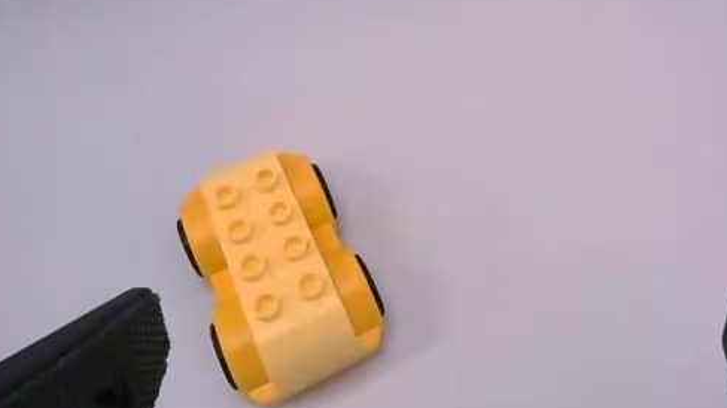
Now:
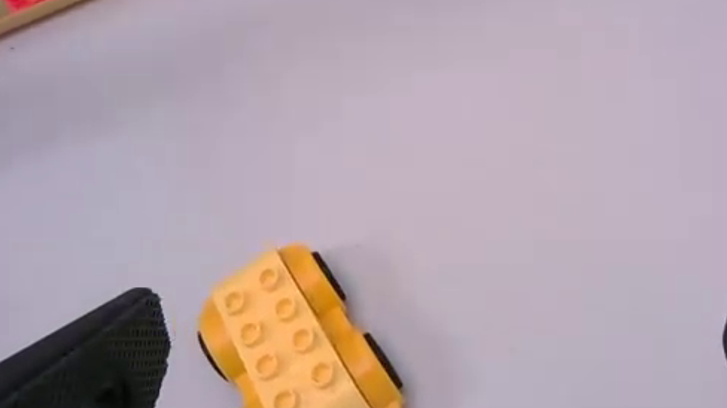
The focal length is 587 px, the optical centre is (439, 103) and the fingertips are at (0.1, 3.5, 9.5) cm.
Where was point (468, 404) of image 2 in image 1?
[447, 342]
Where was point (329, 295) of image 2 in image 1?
[323, 209]
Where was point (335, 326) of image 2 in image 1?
[326, 241]
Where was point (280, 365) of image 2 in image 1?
[267, 268]
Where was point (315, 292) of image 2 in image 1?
[309, 203]
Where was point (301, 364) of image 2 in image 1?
[289, 271]
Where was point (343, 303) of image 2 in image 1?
[334, 220]
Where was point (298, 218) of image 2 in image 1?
[296, 128]
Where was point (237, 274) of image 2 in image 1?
[231, 169]
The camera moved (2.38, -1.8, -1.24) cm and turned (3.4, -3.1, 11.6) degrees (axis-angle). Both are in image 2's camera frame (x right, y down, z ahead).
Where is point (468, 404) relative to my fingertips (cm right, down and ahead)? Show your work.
In image 1: (447, 342)
Lens distortion: small
With the camera's turn undone = (447, 342) rotated by (-3.4, 3.1, -11.6) degrees = (532, 375)
Shift in x = 532 − 468 = 64 px
Pixels from centre = 532 − 439 = 93 px
Depth = (focal length × move right − pixels from centre × move ahead) / shift = (587 × 2.38 − 93 × (-1.24)) / 64 = (1397.06 − (-115.32)) / 64 = 1512.38 / 64 = 23.6 cm
Right of the camera = (x − centre x) × depth / focal length = (468 − 439) × 23.6 / 587 = 1.2 cm
Down from the camera = (y − centre y) × depth / focal length = (404 − 103) × 23.6 / 587 = 12.1 cm
Offset = (right, down, depth) − fingertips = (1.2, 12.1, 23.6) − (0.1, 3.5, 9.5) = (1.1, 8.6, 14.1) cm
Between the fingers? no
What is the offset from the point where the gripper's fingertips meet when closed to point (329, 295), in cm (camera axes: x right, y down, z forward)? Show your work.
In image 1: (323, 209)
Lens distortion: small
With the camera's turn undone = (323, 209) rotated by (-3.4, 3.1, -11.6) degrees = (381, 262)
Shift in x = 381 − 329 = 52 px
Pixels from centre = 381 − 439 = -58 px
Depth = (focal length × move right − pixels from centre × move ahead) / shift = (587 × 2.38 − (-58) × (-1.24)) / 52 = (1397.06 − 71.92) / 52 = 1325.14 / 52 = 25.5 cm
Right of the camera = (x − centre x) × depth / focal length = (329 − 439) × 25.5 / 587 = -4.8 cm
Down from the camera = (y − centre y) × depth / focal length = (295 − 103) × 25.5 / 587 = 8.3 cm
Offset = (right, down, depth) − fingertips = (-4.8, 8.3, 25.5) − (0.1, 3.5, 9.5) = (-4.9, 4.8, 16.0) cm
Between the fingers? no
